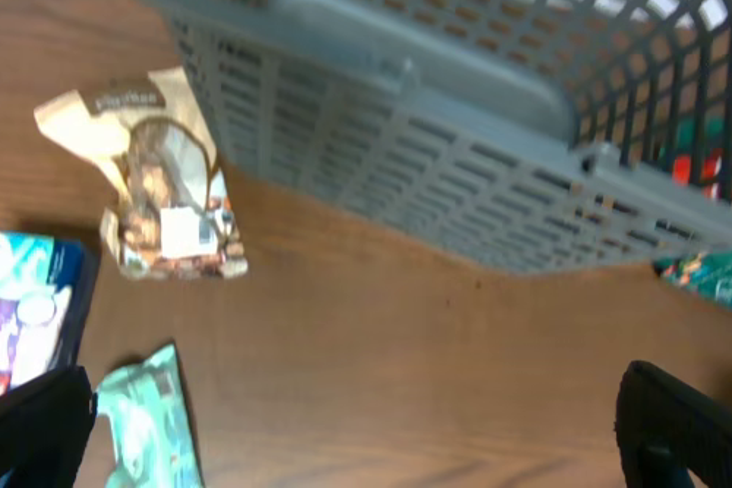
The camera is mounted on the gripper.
1. How far is the beige snack packet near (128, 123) laterally from where the fingertips are in meters? Digits only. Positive means right.
-0.169
2. What's the approach distance from the fingertips to the beige snack packet in meters? Digits only.
0.345
